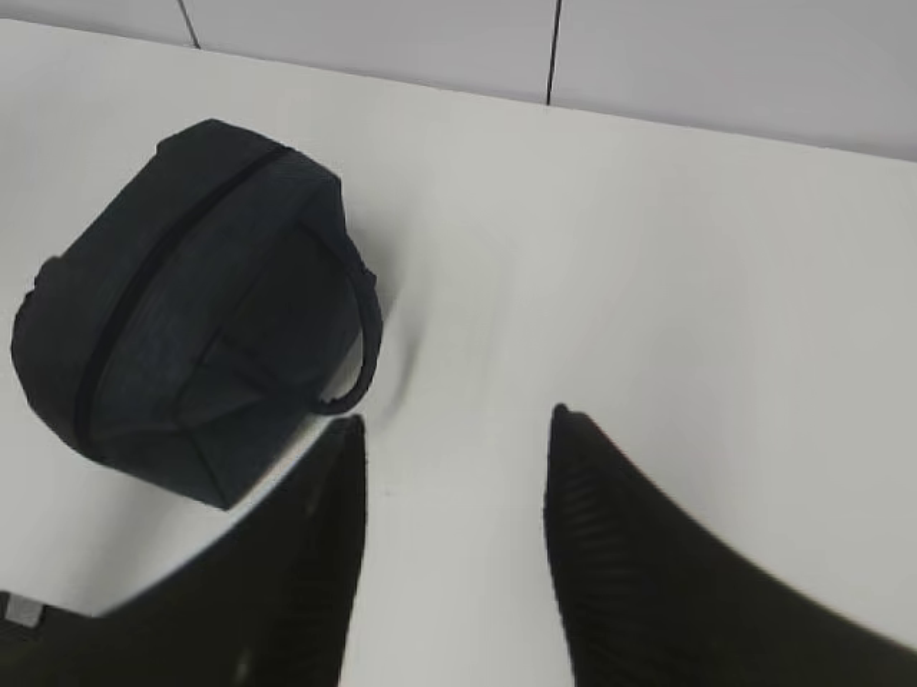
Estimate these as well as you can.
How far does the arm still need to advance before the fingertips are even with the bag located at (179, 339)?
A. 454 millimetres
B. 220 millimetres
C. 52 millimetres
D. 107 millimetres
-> B.
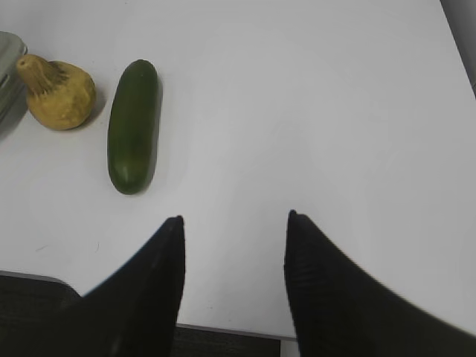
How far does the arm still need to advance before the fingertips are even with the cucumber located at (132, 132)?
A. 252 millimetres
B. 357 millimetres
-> A.
